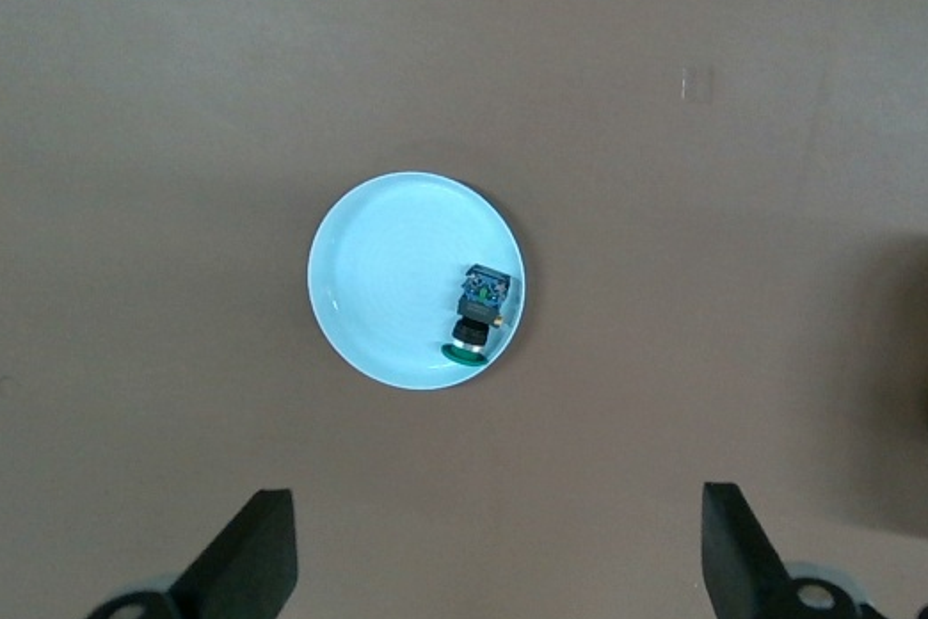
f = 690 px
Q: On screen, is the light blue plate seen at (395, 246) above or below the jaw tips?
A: above
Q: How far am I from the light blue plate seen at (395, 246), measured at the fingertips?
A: 44.3 centimetres
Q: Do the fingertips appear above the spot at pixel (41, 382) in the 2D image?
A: no
